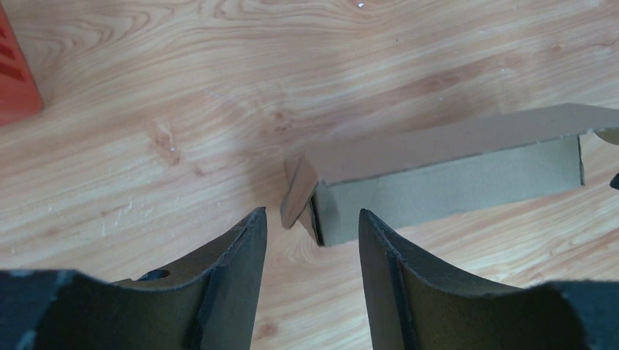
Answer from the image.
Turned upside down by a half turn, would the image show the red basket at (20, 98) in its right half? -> Yes.
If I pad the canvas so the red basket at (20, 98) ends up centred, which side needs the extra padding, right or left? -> Left.
